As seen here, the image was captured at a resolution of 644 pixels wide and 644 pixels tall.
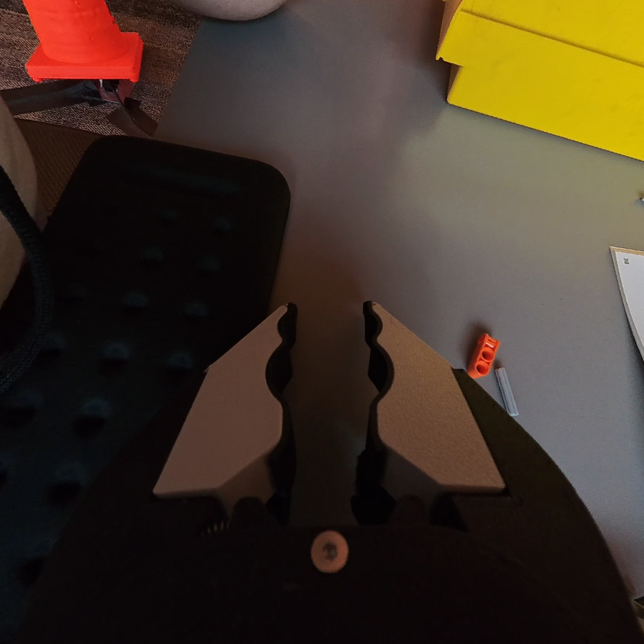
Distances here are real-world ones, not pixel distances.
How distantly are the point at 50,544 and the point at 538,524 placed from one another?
13.8 centimetres

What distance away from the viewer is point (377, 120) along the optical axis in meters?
0.21

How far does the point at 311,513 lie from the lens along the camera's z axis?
128 mm

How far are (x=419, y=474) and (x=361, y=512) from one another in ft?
0.27

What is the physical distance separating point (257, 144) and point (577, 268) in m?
0.20

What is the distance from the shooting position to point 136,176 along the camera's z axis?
0.508 feet

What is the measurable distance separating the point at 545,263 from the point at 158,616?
222mm

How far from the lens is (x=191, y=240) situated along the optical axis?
144 mm

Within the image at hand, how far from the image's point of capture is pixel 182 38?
1.23 meters

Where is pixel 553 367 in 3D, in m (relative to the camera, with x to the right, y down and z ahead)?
(0.123, 0.024, 0.160)

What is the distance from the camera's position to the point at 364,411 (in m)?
0.14

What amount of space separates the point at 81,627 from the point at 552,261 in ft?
0.77

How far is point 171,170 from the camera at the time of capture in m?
0.16

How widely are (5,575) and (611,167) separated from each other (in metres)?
0.37

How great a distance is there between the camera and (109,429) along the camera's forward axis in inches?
4.49

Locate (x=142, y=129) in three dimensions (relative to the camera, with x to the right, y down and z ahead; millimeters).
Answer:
(-568, -612, 1058)

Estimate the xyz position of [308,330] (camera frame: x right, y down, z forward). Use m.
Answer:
(-0.006, 0.005, 0.155)

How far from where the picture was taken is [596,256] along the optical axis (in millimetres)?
187
